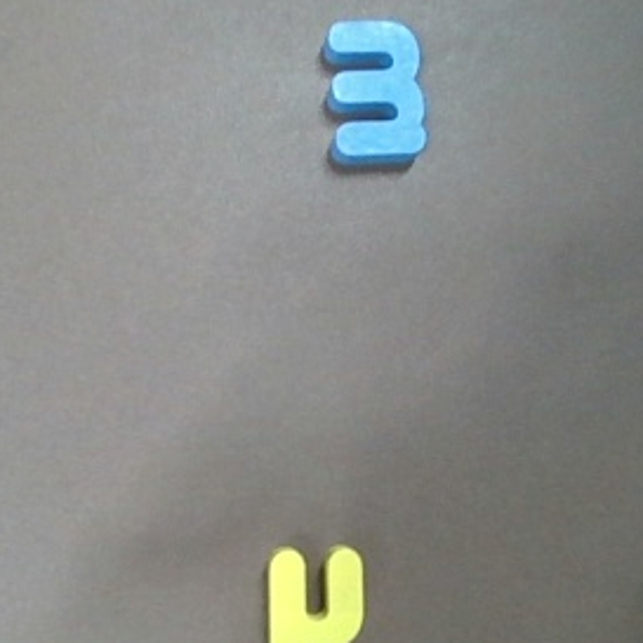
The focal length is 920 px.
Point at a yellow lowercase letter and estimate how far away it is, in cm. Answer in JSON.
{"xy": [288, 627], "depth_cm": 22.4}
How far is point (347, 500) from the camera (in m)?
0.235
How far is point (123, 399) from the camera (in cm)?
23.3
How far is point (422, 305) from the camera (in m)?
0.242
